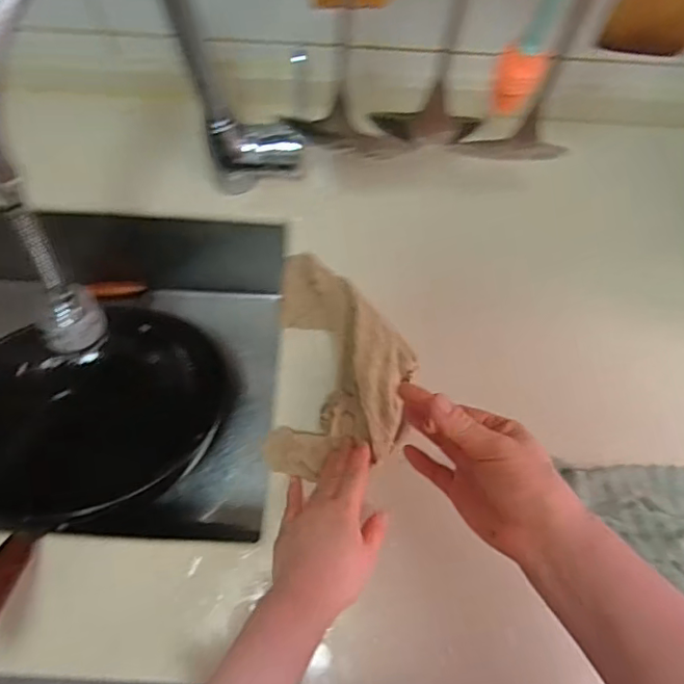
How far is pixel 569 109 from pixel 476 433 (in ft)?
1.46

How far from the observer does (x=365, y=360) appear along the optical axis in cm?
56.3

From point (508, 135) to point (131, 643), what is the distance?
52.5 cm

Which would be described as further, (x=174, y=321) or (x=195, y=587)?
(x=174, y=321)

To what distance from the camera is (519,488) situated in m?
0.38

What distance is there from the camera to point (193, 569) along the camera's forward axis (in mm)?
537

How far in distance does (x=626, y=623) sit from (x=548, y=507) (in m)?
0.07

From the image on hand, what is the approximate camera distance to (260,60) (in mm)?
595

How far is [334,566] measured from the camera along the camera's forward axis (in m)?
0.45

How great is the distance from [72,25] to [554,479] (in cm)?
57.9

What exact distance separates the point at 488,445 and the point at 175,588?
33.5 centimetres

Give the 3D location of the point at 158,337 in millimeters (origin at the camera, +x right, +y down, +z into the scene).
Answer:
(-237, -4, 765)

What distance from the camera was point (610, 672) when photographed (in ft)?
1.12

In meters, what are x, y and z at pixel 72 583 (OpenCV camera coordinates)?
(-0.248, 0.223, 0.529)

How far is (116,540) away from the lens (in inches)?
21.67

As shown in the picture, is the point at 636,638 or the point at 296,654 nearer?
the point at 636,638

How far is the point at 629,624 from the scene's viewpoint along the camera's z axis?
13.12 inches

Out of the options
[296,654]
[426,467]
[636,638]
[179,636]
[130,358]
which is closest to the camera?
[636,638]

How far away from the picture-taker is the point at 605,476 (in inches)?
21.99

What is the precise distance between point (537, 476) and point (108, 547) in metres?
0.40

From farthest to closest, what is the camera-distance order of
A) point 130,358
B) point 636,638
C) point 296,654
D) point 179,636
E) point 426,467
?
point 130,358
point 179,636
point 426,467
point 296,654
point 636,638

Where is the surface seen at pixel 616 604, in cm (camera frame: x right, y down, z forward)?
(16.0, 15.4, 33.9)

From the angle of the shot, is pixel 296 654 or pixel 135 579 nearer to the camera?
pixel 296 654
